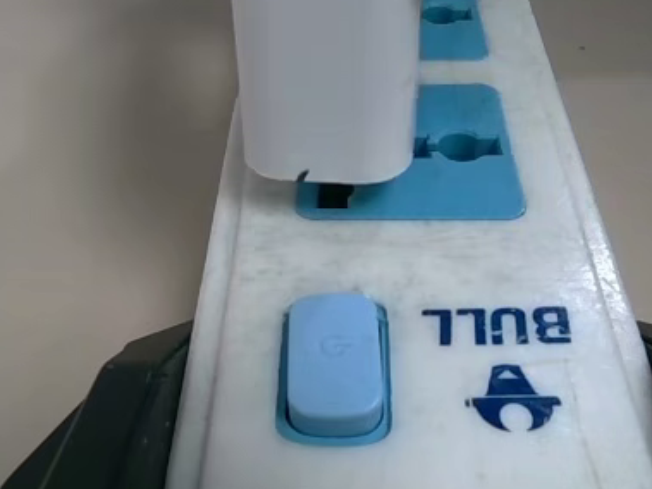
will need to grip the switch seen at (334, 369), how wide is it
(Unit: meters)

0.011 m

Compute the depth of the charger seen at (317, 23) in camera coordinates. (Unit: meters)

0.074 m

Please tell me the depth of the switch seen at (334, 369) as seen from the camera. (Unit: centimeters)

7.7 cm

